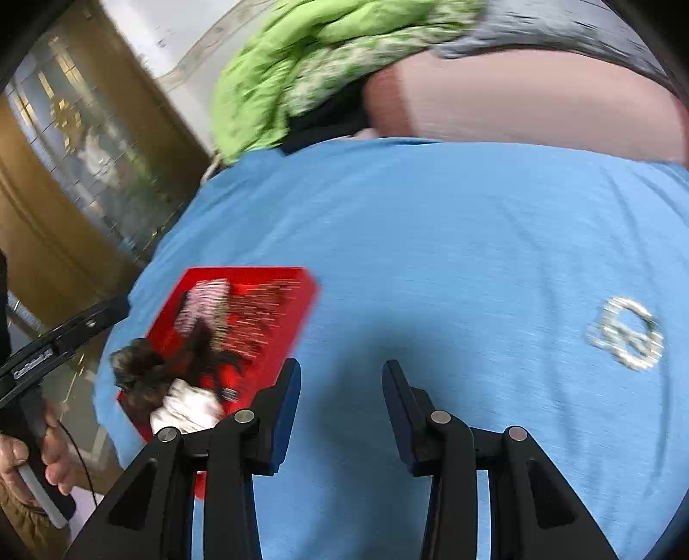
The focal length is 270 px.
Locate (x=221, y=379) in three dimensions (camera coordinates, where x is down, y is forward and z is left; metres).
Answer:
(0.084, 0.238, 0.119)

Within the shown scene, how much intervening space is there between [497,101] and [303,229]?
0.401 m

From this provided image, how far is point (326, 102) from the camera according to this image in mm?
477

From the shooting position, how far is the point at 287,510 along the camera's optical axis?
0.148m

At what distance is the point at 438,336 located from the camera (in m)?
0.195

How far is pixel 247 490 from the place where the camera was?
4.9cm

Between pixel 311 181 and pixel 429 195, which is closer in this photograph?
pixel 429 195

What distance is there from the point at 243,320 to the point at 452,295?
19.2 centimetres

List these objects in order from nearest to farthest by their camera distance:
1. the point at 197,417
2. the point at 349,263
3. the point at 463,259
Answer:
the point at 197,417 → the point at 463,259 → the point at 349,263

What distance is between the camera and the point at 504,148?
1.020 feet

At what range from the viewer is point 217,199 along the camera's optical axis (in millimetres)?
565

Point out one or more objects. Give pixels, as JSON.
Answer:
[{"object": "silver beaded bracelet", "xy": [627, 338]}]

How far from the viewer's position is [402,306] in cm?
22.5

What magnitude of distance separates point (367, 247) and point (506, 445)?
24.9 cm

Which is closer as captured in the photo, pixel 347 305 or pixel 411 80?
pixel 347 305

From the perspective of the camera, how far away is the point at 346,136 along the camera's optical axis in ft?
1.716

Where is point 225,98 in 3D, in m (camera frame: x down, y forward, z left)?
(-0.545, 0.531, 0.318)

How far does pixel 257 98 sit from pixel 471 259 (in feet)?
1.996
